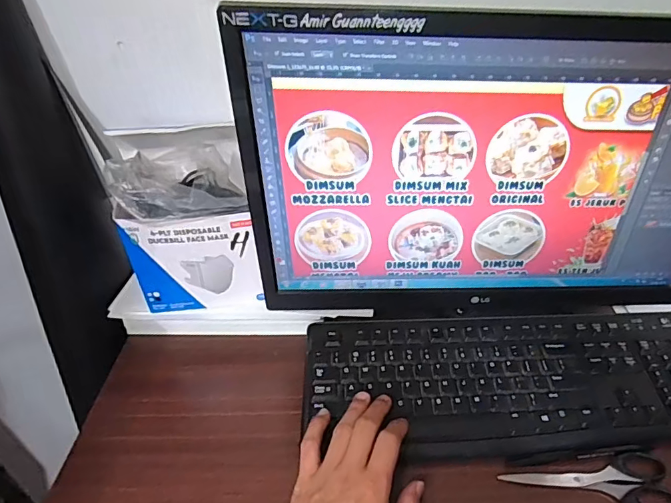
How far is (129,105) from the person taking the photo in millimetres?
481

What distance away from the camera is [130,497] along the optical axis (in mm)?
405

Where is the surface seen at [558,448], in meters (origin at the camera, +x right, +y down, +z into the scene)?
(0.211, 0.186, 0.399)

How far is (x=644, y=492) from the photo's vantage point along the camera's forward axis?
0.370m

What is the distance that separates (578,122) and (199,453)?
445 millimetres

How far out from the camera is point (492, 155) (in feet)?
1.222

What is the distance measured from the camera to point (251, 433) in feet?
1.478

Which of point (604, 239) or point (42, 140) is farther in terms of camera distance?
point (42, 140)

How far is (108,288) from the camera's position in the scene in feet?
1.748

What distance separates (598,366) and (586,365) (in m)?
0.013

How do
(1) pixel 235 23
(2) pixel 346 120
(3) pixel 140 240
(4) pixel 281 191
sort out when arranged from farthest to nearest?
(3) pixel 140 240 > (4) pixel 281 191 > (2) pixel 346 120 > (1) pixel 235 23

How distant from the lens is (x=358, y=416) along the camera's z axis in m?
0.393

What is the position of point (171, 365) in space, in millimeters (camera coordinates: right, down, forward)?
(-178, 127, 524)

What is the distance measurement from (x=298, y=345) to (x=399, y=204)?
22.1cm

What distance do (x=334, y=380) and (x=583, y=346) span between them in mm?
277

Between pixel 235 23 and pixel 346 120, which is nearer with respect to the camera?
pixel 235 23

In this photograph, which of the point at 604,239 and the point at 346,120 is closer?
the point at 346,120

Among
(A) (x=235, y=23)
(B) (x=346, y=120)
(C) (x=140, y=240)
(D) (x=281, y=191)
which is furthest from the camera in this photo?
(C) (x=140, y=240)

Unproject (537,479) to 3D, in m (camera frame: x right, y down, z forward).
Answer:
(0.185, 0.209, 0.388)

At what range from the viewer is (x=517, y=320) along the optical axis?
501mm

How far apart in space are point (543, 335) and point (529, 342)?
21 mm

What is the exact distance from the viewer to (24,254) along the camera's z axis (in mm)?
499

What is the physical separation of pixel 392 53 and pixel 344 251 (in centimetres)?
17.9
